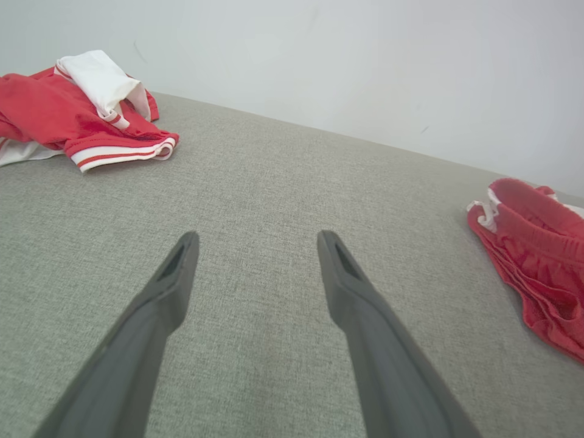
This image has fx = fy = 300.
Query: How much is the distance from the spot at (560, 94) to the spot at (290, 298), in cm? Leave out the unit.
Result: 69.6
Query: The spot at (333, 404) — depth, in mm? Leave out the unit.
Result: 154
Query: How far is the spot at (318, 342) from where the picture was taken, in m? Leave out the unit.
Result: 0.176
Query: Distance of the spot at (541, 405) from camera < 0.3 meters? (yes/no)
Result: Yes.
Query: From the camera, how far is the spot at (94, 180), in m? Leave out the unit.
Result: 0.231
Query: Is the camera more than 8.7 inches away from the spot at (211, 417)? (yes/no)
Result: No.
